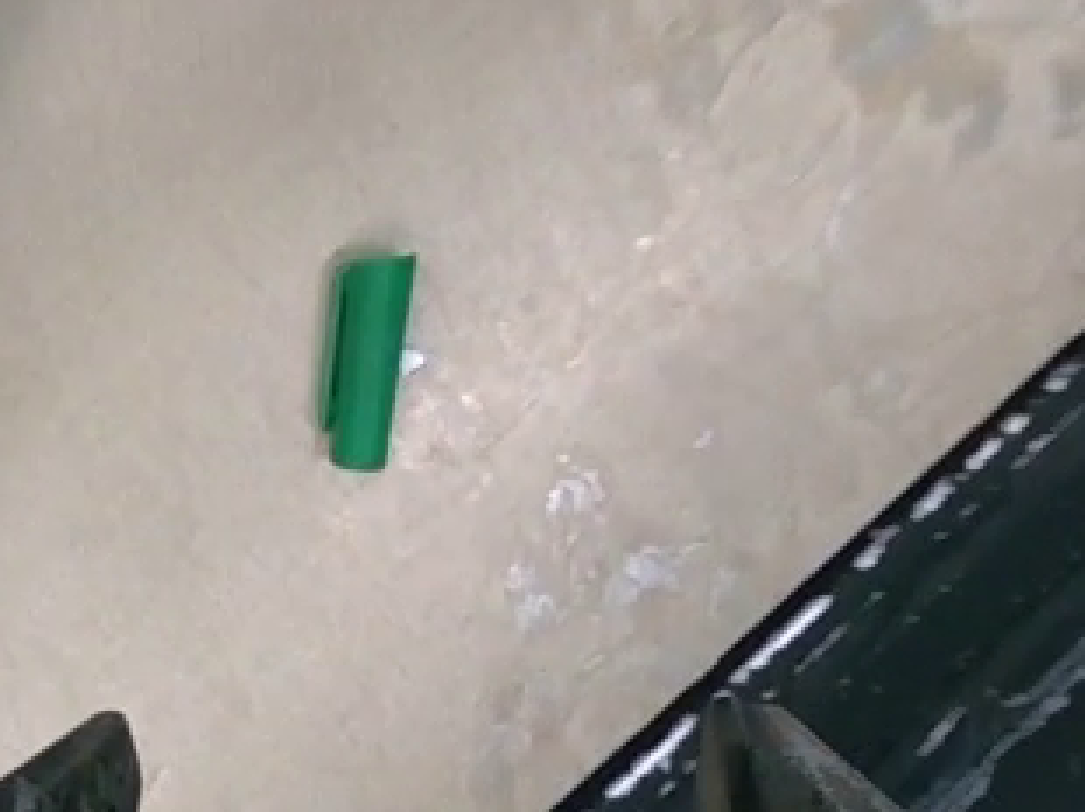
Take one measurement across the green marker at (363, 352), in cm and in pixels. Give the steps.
Physical size ≈ 4.0 cm
Edges: (346, 465), (378, 258)
Size in the image = √((378 − 346)² + (465 − 258)²) = 209 px
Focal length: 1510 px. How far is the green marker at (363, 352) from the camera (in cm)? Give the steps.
Depth = focal length × physical size / size in the image = 1510 × 4.0 / 209 = 28.9 cm
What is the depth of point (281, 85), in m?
0.277
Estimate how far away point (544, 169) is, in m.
0.298
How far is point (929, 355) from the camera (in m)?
0.338
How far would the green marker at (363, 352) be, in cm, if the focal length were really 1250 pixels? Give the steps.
Depth = focal length × physical size / size in the image = 1250 × 4.0 / 209 = 23.9 cm
